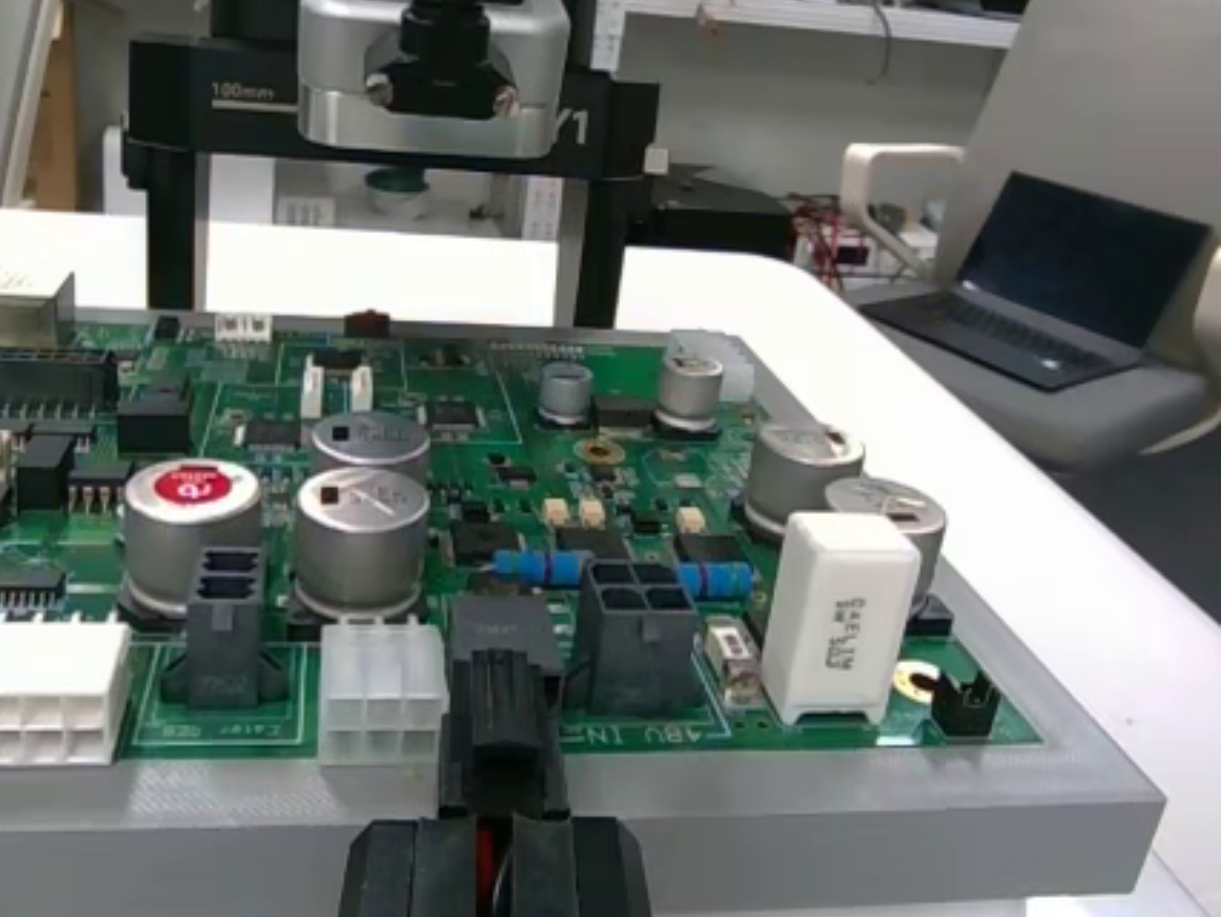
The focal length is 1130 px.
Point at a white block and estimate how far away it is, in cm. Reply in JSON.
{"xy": [824, 606], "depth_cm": 13.7}
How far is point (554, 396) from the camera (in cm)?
22.4
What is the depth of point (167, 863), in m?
0.121
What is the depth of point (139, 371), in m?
0.233
